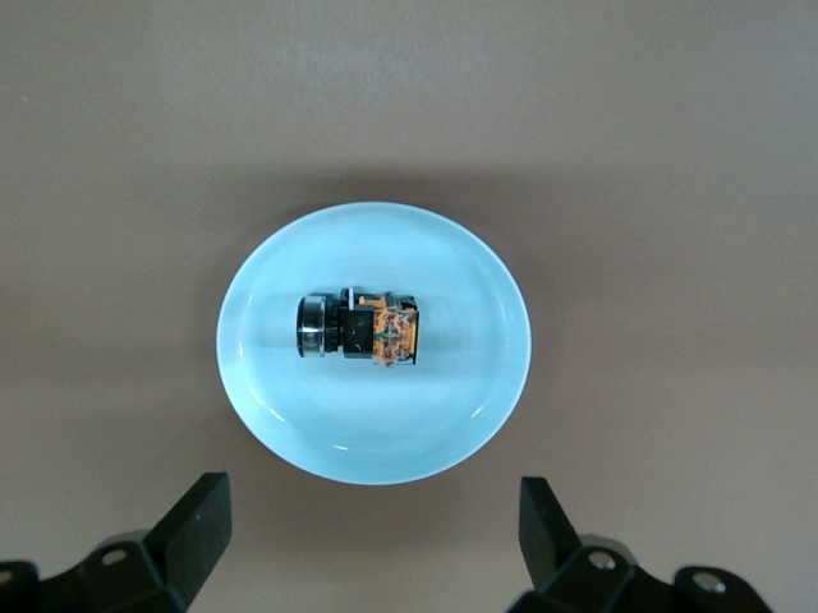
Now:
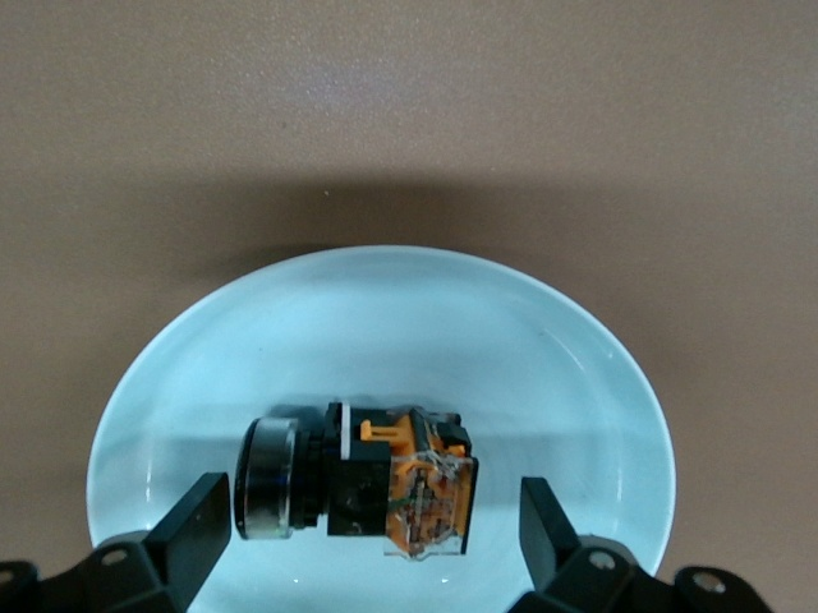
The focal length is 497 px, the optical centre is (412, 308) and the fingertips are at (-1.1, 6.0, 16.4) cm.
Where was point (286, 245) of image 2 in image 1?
[318, 203]
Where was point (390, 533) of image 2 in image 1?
[375, 351]
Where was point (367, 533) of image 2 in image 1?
[363, 350]
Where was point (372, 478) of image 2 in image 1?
[365, 320]
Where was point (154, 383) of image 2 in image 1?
[248, 282]
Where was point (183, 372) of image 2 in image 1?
[264, 274]
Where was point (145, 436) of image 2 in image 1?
[244, 311]
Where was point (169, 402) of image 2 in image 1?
[256, 292]
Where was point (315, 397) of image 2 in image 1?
[334, 287]
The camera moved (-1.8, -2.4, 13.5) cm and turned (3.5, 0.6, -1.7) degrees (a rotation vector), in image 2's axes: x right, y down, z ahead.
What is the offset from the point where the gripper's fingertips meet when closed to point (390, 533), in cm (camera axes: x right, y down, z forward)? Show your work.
Same point in image 1: (375, 351)
Lens distortion: small
Without the rotation = (375, 351) rotated by (-3.5, -0.6, 1.7) degrees = (368, 381)
Shift in y = 381 − 533 = -152 px
Pixels from centre = 381 − 308 = 73 px
Depth = (focal length × move down − pixels from centre × move ahead) ÷ shift = (497 × (-2.4) − 73 × 13.5) ÷ (-152) = (-1192.8 − 985.5) ÷ (-152) = -2178.3 ÷ (-152) = 14.3 cm
Right of the camera = (x − centre x) × depth ÷ focal length = (390 − 412) × 14.3 ÷ 497 = -0.6 cm
Down from the camera = (y − centre y) × depth ÷ focal length = (533 − 308) × 14.3 ÷ 497 = 6.5 cm
Offset = (right, down, depth) − fingertips = (-0.6, 6.5, 14.3) − (-1.1, 6.0, 16.4) = (0.5, 0.5, -2.1) cm
Between the fingers? yes
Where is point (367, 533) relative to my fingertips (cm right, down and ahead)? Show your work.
Same point in image 1: (363, 350)
Lens distortion: small
Without the rotation = (363, 350) rotated by (-3.5, -0.6, 1.7) degrees = (356, 379)
Shift in y = 379 − 533 = -154 px
Pixels from centre = 379 − 308 = 71 px
Depth = (focal length × move down − pixels from centre × move ahead) ÷ shift = (497 × (-2.4) − 71 × 13.5) ÷ (-154) = (-1192.8 − 958.5) ÷ (-154) = -2151.3 ÷ (-154) = 14.0 cm
Right of the camera = (x − centre x) × depth ÷ focal length = (367 − 412) × 14.0 ÷ 497 = -1.3 cm
Down from the camera = (y − centre y) × depth ÷ focal length = (533 − 308) × 14.0 ÷ 497 = 6.3 cm
Offset = (right, down, depth) − fingertips = (-1.3, 6.3, 14.0) − (-1.1, 6.0, 16.4) = (-0.2, 0.3, -2.4) cm
Between the fingers? yes
